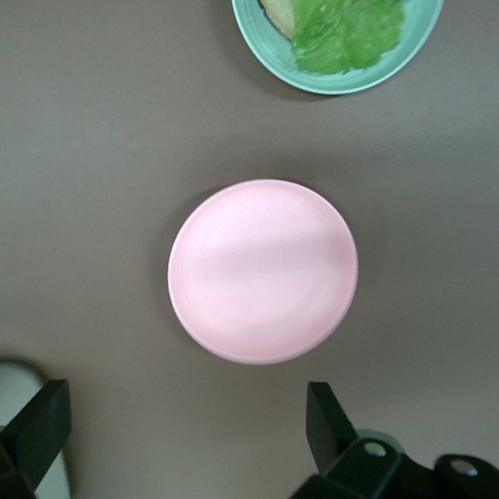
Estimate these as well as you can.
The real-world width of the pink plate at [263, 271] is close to 20cm.
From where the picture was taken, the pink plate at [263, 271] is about 44cm away.
